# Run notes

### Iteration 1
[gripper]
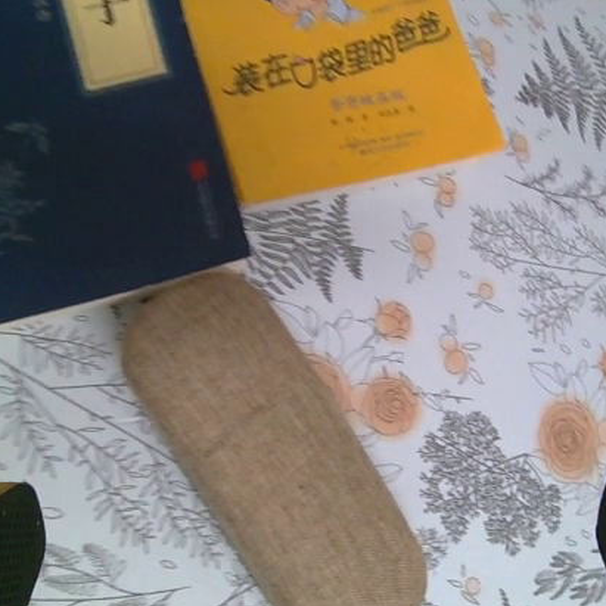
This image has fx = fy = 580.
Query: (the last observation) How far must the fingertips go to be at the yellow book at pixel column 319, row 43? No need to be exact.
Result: 0.24 m
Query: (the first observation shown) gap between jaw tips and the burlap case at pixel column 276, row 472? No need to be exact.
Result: 0.11 m

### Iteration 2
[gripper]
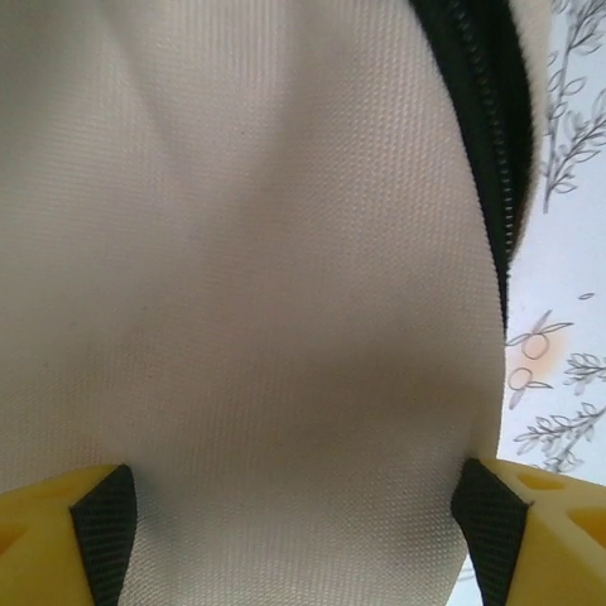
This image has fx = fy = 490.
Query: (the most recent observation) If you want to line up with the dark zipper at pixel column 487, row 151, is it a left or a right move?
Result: Right
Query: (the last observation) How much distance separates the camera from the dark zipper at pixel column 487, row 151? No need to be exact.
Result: 0.09 m

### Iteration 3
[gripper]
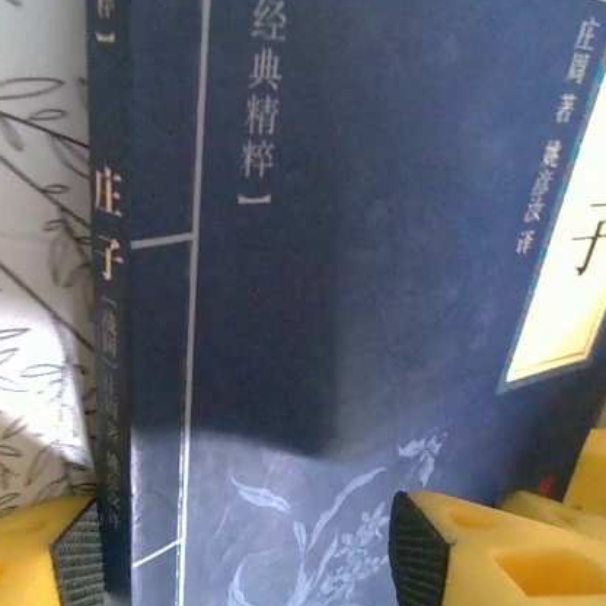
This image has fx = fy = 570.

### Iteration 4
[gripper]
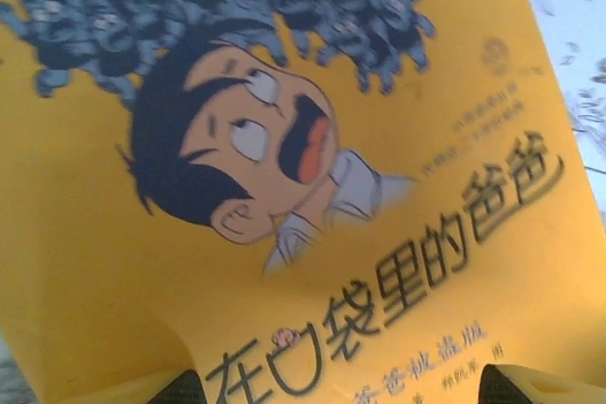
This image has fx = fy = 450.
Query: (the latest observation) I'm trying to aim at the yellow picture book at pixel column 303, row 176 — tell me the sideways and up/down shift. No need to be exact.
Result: 0.01 m to the left, 0.04 m up
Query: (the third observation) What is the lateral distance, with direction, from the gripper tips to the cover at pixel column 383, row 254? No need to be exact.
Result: 0.02 m to the right
